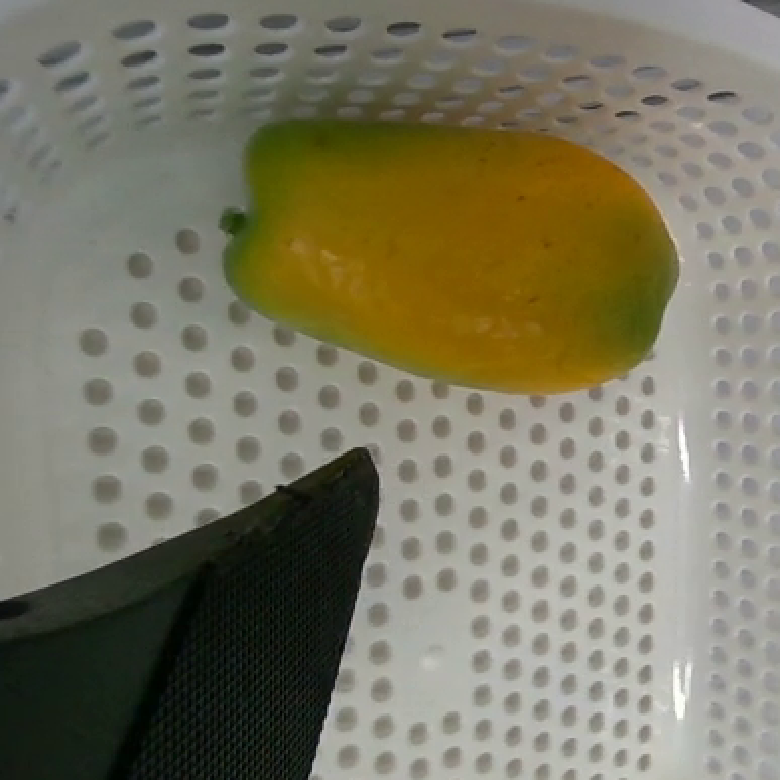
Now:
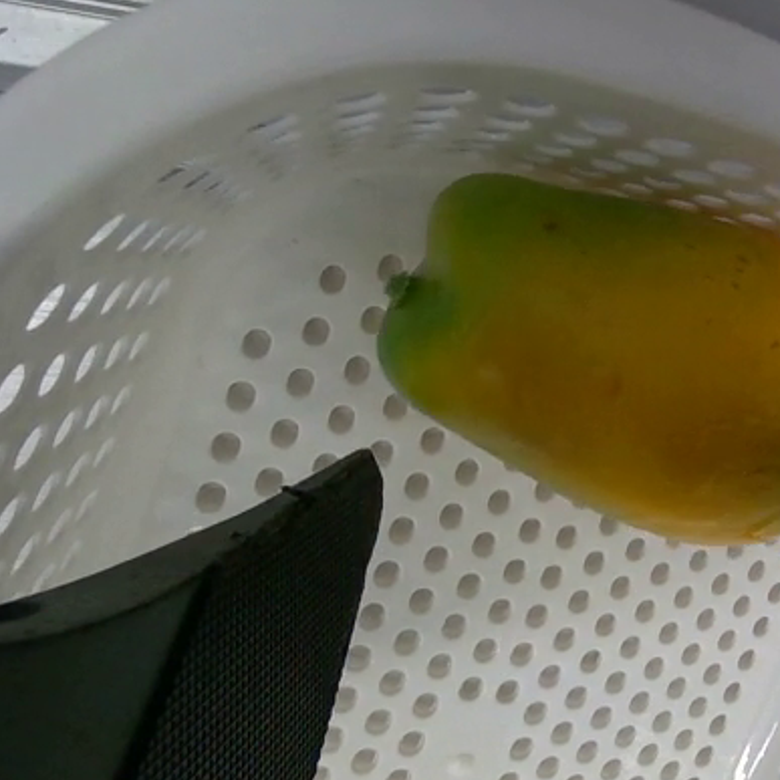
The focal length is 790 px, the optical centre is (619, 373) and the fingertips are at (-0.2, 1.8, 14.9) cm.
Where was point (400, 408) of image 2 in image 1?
[247, 358]
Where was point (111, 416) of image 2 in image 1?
out of view
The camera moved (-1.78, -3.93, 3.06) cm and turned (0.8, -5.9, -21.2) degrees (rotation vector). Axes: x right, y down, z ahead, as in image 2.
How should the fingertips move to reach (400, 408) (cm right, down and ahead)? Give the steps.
Same point in image 1: (247, 358)
Lens distortion: small
Corrected for the turn = (247, 358) rotated by (-0.8, 5.9, 21.2) degrees = (368, 256)
Disparity in y = 256 − 408 = -152 px
Pixels from centre = 256 − 373 = -117 px
Depth = (focal length × move down − pixels from centre × move ahead) / disparity = (790 × (-3.93) − (-117) × 3.06) / (-152) = (-3104.7 − (-358.02)) / (-152) = -2746.68 / (-152) = 18.1 cm
Right of the camera = (x − centre x) × depth / focal length = (400 − 619) × 18.1 / 790 = -5.0 cm
Down from the camera = (y − centre y) × depth / focal length = (408 − 373) × 18.1 / 790 = 0.8 cm
Offset = (right, down, depth) − fingertips = (-5.0, 0.8, 18.1) − (-0.2, 1.8, 14.9) = (-4.8, -1.0, 3.2) cm
Between the fingers? no
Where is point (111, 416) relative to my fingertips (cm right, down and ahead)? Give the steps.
Same point in image 1: out of view, so can't triangulate
Depth ≈ 14.2 cm
Right of the camera = (x − centre x) × depth / focal length = (111 − 619) × 14.2 / 790 = -9.1 cm
Down from the camera = (y − centre y) × depth / focal length = (416 − 373) × 14.2 / 790 = 0.8 cm
Offset = (right, down, depth) − fingertips = (-9.1, 0.8, 14.2) − (-0.2, 1.8, 14.9) = (-8.9, -1.0, -0.7) cm
Between the fingers? no
